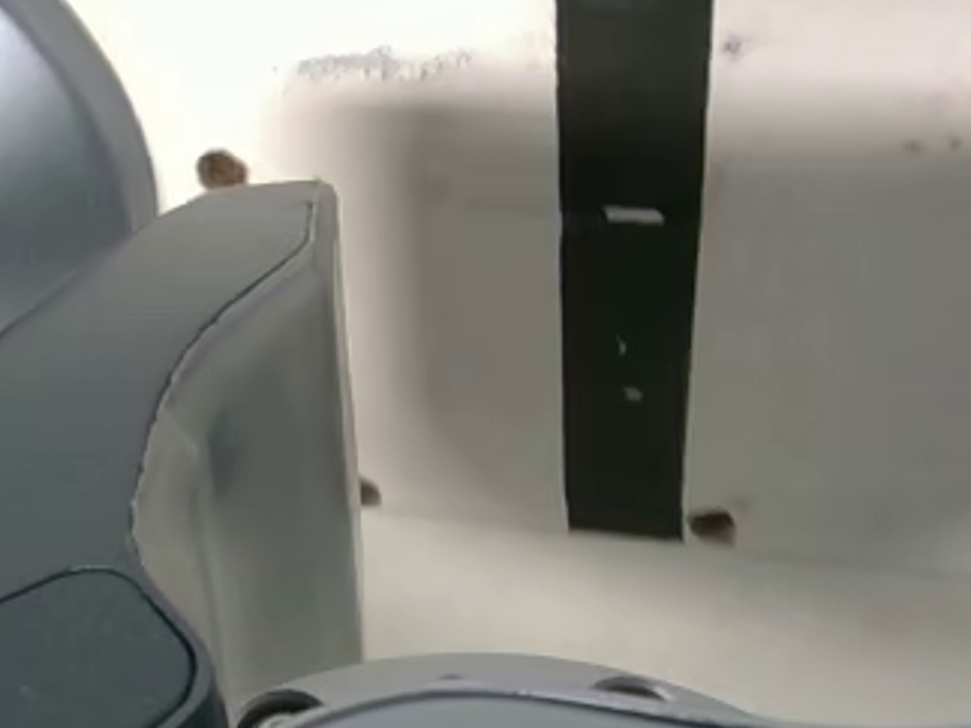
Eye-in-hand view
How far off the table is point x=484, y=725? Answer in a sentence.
Relative to the table, the height of point x=484, y=725 is 0.113 m.
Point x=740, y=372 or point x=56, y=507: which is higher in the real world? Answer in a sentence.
The one that's higher is point x=56, y=507.
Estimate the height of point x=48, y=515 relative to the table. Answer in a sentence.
Relative to the table, the height of point x=48, y=515 is 0.101 m.
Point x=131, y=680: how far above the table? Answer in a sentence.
Point x=131, y=680 is 0.113 m above the table.
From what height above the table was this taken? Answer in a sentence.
The camera is 0.148 m above the table.
